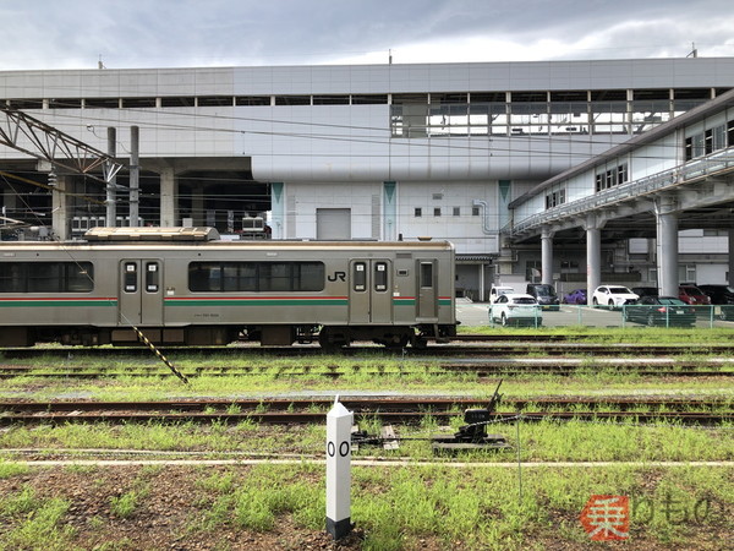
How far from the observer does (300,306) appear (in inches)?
525

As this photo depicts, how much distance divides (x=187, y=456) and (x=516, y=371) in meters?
8.16

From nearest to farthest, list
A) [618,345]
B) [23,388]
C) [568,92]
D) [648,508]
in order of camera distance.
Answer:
[648,508], [23,388], [618,345], [568,92]

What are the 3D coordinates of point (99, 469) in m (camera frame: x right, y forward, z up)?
(-3.01, 5.33, -2.18)

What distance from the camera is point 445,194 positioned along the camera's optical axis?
46156 mm

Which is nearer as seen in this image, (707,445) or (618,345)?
(707,445)

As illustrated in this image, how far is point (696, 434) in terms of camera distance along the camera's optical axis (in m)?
6.57

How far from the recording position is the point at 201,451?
20.2 ft

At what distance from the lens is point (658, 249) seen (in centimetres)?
2667

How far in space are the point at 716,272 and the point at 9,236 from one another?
7504 centimetres

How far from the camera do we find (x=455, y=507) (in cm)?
434

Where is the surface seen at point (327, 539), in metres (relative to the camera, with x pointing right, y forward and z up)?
(-0.33, 3.89, -2.17)

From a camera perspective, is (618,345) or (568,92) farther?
(568,92)

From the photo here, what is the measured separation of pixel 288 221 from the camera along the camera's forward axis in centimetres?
4594

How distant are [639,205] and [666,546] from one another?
92.7ft

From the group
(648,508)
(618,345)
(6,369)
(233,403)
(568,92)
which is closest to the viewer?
(648,508)

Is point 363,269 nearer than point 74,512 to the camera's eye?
No

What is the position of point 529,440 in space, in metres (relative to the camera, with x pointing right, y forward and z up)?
(2.17, 6.33, -2.20)

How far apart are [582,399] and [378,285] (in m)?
6.30

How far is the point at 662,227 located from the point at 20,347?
95.9 ft

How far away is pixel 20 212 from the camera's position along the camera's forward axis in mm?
56688

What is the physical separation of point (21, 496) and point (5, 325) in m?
10.9

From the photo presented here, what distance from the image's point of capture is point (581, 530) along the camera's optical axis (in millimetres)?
4039
